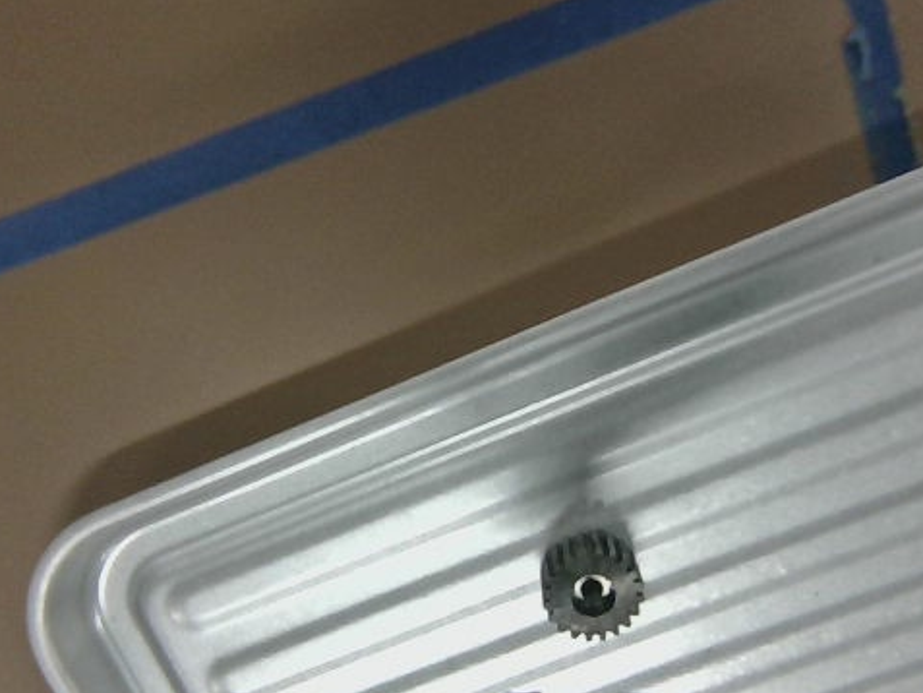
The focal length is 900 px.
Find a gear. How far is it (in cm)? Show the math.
Location: (593, 583)
Opposite edges: (574, 535), (607, 634)
Size in the image = √((607 - 574)² + (634 - 535)²) = 104 px
True size ≈ 2.1 cm
Depth = focal length × true size / size in the image = 900 × 2.1 / 104 = 18.2 cm
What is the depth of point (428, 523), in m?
0.195
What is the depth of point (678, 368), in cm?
18.7
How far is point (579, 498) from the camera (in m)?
0.193
